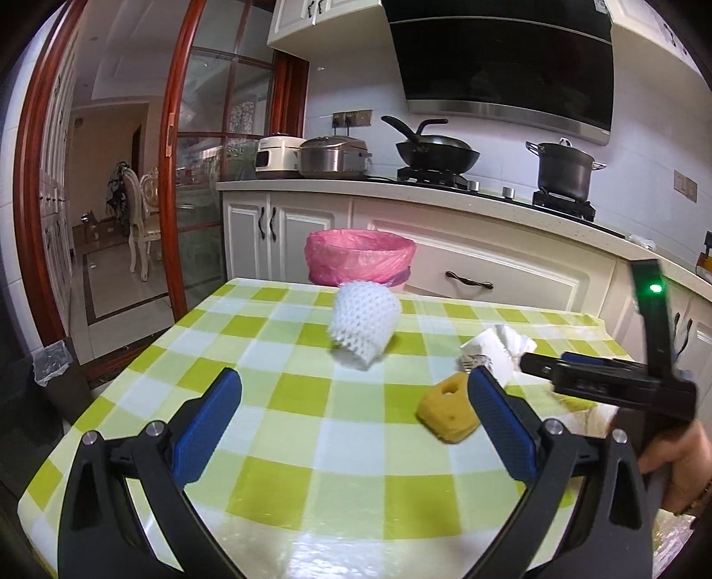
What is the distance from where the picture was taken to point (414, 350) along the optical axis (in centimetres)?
35.0

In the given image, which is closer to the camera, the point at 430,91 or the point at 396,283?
the point at 396,283

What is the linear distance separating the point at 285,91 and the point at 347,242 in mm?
1331

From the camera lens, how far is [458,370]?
31.0 centimetres

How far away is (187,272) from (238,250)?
14.91 inches

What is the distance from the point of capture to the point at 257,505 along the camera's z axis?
146 millimetres

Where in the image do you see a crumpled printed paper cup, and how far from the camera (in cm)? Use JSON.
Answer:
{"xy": [483, 352], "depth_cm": 26.9}

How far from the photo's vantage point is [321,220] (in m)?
0.871

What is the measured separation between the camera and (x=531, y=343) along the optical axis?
0.299m

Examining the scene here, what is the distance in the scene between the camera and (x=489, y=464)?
0.184m

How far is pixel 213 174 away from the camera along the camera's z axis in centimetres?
124.6

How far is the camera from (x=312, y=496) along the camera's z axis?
0.526 ft

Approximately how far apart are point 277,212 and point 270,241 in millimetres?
127

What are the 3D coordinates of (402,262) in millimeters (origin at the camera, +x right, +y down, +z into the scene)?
(99, -64, 567)

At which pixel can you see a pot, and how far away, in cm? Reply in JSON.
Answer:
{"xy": [563, 172], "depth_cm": 57.5}

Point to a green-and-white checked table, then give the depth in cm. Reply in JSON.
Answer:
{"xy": [312, 401], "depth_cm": 25.5}

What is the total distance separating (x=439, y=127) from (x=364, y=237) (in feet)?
2.584

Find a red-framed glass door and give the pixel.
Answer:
(178, 178)

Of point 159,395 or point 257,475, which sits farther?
point 159,395

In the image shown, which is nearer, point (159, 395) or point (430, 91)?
point (159, 395)

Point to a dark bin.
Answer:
(54, 379)

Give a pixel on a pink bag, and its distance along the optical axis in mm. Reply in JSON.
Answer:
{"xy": [361, 256], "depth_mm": 521}

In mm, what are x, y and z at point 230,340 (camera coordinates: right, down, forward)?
(-166, 62, 337)
